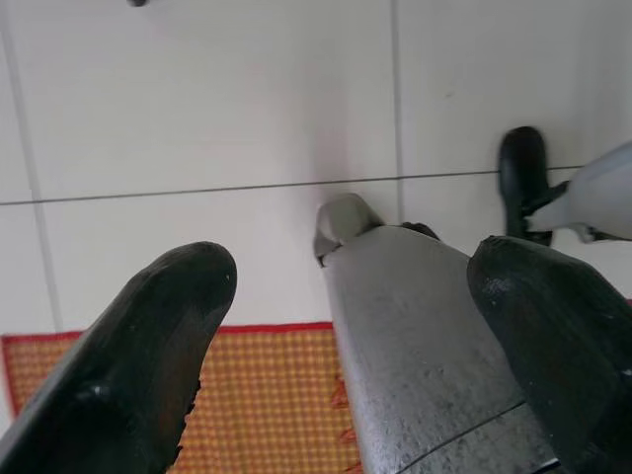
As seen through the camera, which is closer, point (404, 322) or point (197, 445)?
point (404, 322)

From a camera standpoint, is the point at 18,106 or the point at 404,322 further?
the point at 18,106

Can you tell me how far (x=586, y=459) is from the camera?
65 mm

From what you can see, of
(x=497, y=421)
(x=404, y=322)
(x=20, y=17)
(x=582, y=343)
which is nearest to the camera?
(x=582, y=343)

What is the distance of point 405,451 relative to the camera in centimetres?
8.9

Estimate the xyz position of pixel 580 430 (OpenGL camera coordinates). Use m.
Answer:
(0.042, -0.032, -0.065)

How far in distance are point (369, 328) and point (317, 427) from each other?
63.0 centimetres

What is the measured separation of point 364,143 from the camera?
59.2cm

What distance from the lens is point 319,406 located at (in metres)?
0.68

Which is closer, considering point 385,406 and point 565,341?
point 565,341

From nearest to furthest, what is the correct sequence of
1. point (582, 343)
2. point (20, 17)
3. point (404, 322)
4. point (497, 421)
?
point (582, 343)
point (497, 421)
point (404, 322)
point (20, 17)

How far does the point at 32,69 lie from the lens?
1.985 ft

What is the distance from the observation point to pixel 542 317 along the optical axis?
0.235 feet

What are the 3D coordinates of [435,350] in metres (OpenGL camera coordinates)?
(0.032, -0.031, -0.110)

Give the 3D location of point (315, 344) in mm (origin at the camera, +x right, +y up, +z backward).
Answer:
(-11, -179, -662)

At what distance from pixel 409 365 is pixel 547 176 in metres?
0.57

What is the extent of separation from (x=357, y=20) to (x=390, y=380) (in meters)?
0.57

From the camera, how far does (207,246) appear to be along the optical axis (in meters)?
0.10

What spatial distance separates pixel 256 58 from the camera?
0.58m

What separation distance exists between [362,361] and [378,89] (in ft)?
1.72

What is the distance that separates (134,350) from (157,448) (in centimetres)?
1.8

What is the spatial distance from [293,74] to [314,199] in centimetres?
18.6

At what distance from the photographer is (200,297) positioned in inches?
3.19
